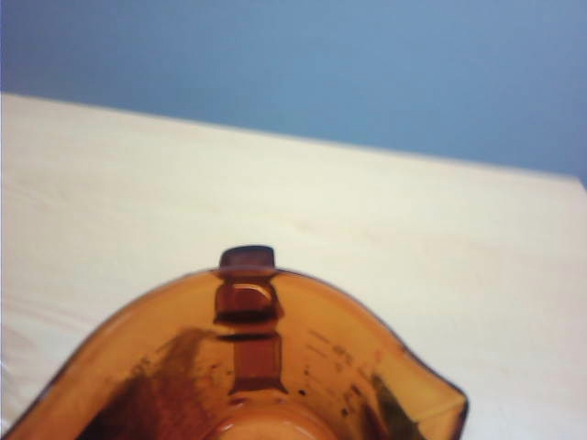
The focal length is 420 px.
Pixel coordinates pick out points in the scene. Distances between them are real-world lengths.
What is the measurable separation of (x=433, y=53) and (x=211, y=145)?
0.296 meters

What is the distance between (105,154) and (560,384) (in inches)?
20.24

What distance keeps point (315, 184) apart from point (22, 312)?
31.3 centimetres

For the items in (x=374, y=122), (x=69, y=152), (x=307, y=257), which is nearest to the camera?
(x=307, y=257)

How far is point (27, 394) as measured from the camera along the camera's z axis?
26.8 cm

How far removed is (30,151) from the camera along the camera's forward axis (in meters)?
0.496

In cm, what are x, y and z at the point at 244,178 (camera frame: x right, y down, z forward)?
(-6.5, -4.8, 49.6)

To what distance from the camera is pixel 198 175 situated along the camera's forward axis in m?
0.490

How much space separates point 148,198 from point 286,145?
8.11 inches

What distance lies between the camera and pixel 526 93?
1.654 ft

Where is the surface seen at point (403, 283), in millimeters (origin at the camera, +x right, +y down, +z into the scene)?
(95, 59, 380)

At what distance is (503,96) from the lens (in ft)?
1.675

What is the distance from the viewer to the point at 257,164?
52.4 centimetres

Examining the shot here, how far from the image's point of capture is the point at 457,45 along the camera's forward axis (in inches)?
18.98

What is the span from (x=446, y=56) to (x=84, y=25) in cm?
45.3

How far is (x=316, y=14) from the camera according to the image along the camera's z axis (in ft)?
1.589

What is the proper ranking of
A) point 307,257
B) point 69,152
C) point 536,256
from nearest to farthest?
point 307,257, point 536,256, point 69,152

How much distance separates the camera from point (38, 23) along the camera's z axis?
0.544 meters

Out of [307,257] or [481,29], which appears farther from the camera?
[481,29]

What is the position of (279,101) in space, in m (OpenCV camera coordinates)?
(-0.026, -0.157, 0.557)

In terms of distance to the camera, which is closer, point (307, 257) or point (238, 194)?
point (307, 257)

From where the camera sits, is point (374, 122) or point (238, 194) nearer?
point (238, 194)

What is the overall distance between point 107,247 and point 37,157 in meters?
0.194
